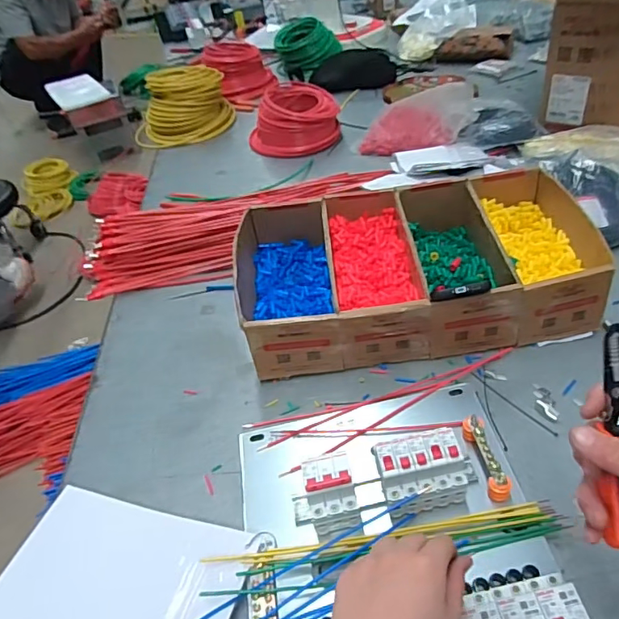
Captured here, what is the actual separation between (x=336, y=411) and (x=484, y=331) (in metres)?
0.244

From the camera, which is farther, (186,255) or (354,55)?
(354,55)

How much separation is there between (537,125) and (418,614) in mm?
1217

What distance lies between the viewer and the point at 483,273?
0.787 metres

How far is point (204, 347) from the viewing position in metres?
0.842

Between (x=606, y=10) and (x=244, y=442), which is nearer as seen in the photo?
(x=244, y=442)

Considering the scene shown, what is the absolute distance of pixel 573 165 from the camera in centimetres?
93.7

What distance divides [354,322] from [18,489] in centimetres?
95.3

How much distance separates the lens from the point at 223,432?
702 mm

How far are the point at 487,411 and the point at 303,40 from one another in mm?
1609

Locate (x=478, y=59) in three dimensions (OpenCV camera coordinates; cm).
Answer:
(55.9, -81.7, 169.4)

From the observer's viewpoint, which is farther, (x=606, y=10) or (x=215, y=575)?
(x=606, y=10)

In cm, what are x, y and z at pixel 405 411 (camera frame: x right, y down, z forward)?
(13.1, 13.9, 66.4)

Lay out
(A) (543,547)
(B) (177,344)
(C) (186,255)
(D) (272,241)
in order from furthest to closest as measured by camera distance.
(C) (186,255), (D) (272,241), (B) (177,344), (A) (543,547)

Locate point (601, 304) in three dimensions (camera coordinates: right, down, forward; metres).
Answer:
(0.423, -0.007, 0.693)

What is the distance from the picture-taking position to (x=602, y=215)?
0.892 meters

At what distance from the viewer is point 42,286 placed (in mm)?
1817

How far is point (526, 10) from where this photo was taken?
1814 mm

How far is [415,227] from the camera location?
0.916m

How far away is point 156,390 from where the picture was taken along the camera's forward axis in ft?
2.591

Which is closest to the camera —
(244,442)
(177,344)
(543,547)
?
(543,547)

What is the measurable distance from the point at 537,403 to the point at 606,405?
1.047 feet

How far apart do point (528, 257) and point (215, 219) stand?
623 millimetres
